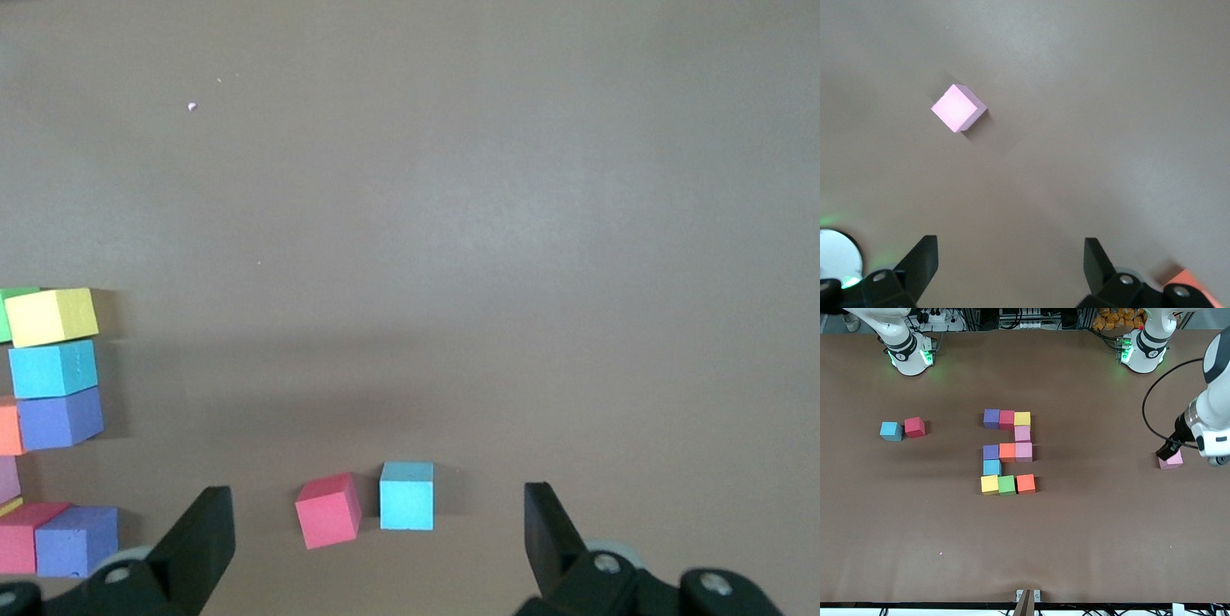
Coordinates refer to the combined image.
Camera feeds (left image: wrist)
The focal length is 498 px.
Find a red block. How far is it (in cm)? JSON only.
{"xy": [329, 508], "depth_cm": 57.4}
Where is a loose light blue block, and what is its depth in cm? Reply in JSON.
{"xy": [407, 495], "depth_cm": 57.1}
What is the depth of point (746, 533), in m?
0.618
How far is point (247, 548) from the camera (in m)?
0.642
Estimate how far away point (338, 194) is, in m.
0.597
